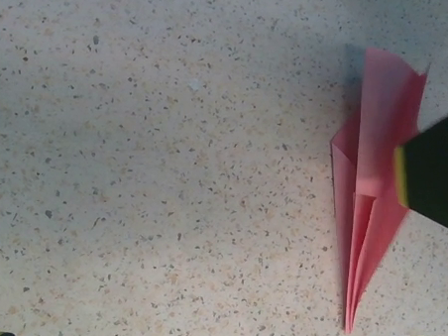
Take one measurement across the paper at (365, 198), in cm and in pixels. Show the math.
True span ≈ 20.4 cm
Edges: (346, 331), (387, 52)
Span in the image = √((387 − 346)² + (331 − 52)²) = 282 px
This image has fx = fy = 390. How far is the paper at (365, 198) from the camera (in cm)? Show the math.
Distance from the camera = focal length × true span / span in the image = 390 × 20.4 / 282 = 28.2 cm
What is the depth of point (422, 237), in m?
0.297
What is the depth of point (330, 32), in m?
0.291
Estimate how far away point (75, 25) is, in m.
0.222
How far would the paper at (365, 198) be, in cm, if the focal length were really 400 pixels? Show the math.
Distance from the camera = focal length × true span / span in the image = 400 × 20.4 / 282 = 28.9 cm
